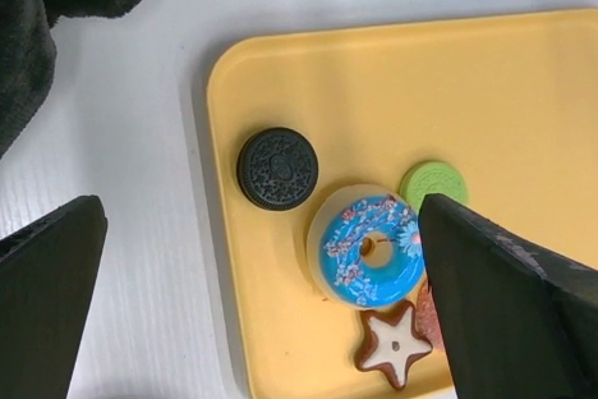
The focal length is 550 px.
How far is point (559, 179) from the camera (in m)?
0.37
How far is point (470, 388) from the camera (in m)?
0.12
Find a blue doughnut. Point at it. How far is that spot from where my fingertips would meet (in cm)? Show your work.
Where the fingertips would meet: pixel (261, 206), depth ≈ 14.9 cm
Blue doughnut: pixel (362, 285), depth ≈ 29.5 cm
Ahead = object depth - fingertip depth = 29.5 - 14.9 = 14.6 cm
Right of the fingertips ≈ 5.2 cm
Down from the fingertips ≈ 6.1 cm
Straight-line distance = √(ahead² + right² + down²) = √(14.6² + 5.2² + 6.1²) = 16.7 cm
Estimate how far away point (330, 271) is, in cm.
29.5
